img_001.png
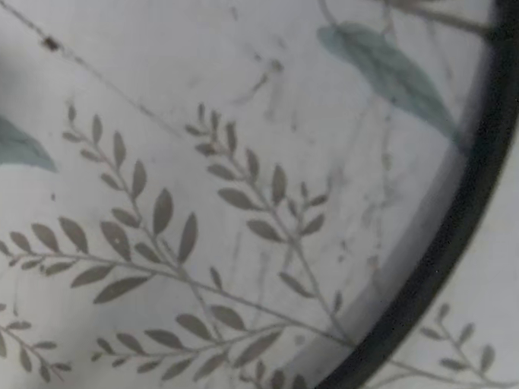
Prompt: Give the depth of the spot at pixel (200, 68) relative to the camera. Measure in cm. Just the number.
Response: 10.9

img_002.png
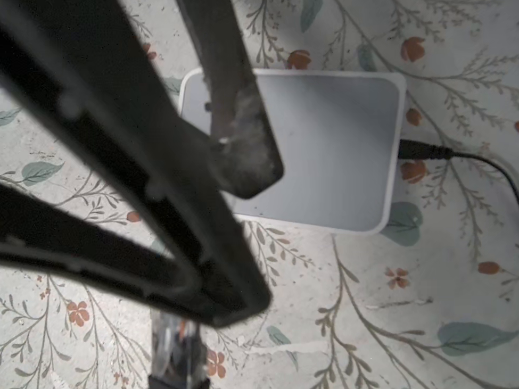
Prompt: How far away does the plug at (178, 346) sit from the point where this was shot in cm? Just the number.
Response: 7.8

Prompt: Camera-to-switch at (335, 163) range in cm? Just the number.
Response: 17.7

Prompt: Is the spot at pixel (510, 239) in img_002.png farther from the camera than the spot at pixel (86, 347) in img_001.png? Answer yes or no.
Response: yes

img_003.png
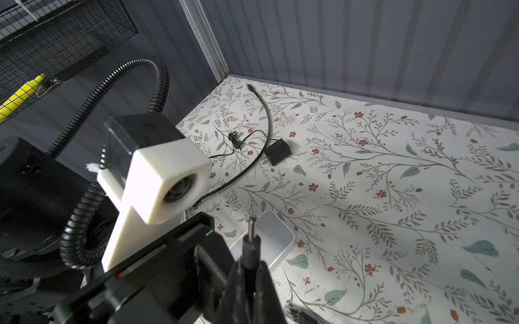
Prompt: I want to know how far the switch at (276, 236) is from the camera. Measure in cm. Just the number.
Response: 33.6

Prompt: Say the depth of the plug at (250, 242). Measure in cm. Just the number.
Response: 8.3

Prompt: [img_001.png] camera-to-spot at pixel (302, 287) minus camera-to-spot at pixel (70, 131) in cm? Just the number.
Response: 2.1

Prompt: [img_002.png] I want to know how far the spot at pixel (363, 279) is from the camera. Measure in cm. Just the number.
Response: 19.3

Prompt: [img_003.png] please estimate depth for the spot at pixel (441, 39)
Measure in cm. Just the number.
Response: 33.4

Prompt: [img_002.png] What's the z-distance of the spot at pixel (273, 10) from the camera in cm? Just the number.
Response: 20.8

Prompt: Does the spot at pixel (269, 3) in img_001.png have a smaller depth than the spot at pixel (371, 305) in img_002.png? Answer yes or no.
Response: yes

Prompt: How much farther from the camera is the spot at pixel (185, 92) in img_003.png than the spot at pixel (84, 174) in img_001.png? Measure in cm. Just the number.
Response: 62.0

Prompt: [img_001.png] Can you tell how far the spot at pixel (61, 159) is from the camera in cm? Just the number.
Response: 9.8

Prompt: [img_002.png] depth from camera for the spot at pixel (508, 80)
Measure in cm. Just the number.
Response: 19.8

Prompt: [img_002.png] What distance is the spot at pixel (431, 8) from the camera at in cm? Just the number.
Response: 20.3

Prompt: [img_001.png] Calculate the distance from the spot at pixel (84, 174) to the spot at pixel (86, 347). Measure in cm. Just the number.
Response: 3.4

